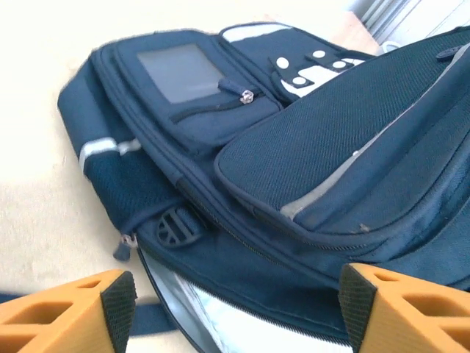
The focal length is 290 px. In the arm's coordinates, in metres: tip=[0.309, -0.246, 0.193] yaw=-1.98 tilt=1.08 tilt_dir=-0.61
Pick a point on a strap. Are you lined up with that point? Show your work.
Strap: pixel (152, 320)
Spot straight below the gripper: (161, 332)
Offset right in the picture ≈ -0.008 m
Offset up in the picture ≈ 0.009 m
Picture right, in the arm's axes = (cos(yaw), sin(yaw)) = (cos(-1.98), sin(-1.98)) = (-0.398, -0.917)
Picture up, in the arm's axes = (-sin(yaw), cos(yaw)) = (0.917, -0.398)
Move = offset right × picture right + offset up × picture up = -0.008 × (-0.398, -0.917) + 0.009 × (0.917, -0.398) = (0.011, 0.004) m
Target = tip + move = (0.309, -0.246) + (0.011, 0.004) = (0.320, -0.242) m
Length of the move = √(0.011² + 0.004²) = 0.012 m
Lined up (within 0.02 m)? 0.012 < 0.02, so yes
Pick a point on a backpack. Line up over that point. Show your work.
Backpack: pixel (263, 156)
Spot straight below the gripper: (161, 332)
Offset right in the picture ≈ 0.041 m
Offset up in the picture ≈ 0.104 m
Picture right, in the arm's axes = (cos(yaw), sin(yaw)) = (cos(-1.98), sin(-1.98)) = (-0.398, -0.917)
Picture up, in the arm's axes = (-sin(yaw), cos(yaw)) = (0.917, -0.398)
Move = offset right × picture right + offset up × picture up = 0.041 × (-0.398, -0.917) + 0.104 × (0.917, -0.398) = (0.079, -0.079) m
Target = tip + move = (0.309, -0.246) + (0.079, -0.079) = (0.388, -0.325) m
Length of the move = √(0.079² + (-0.079)²) = 0.112 m
Lined up before moving (within 0.02 m)? 0.112 ≥ 0.02, so no
